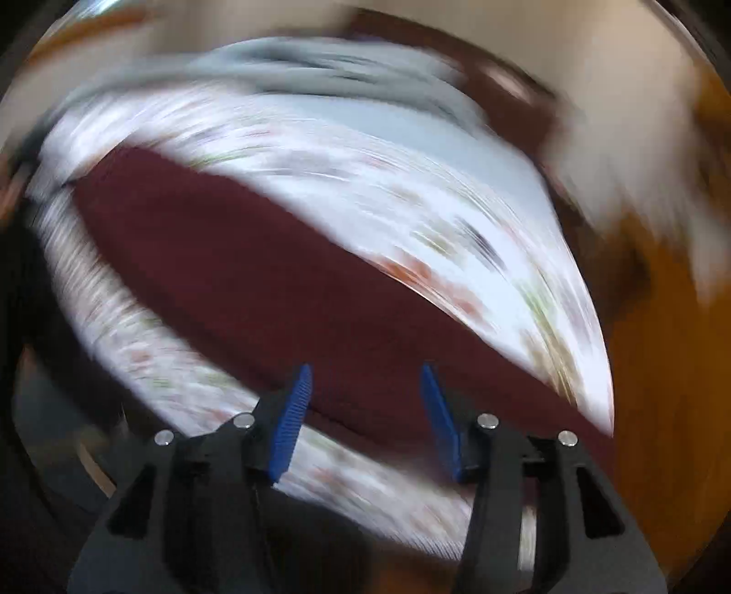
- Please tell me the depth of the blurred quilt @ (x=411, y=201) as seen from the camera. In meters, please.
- 0.487 meters
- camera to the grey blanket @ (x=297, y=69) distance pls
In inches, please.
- 31.9 inches
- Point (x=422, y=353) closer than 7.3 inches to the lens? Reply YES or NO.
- NO
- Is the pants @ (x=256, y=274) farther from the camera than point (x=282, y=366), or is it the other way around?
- the pants @ (x=256, y=274)
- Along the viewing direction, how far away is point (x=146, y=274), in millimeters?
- 243 millimeters
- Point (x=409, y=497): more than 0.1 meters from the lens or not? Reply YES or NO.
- YES
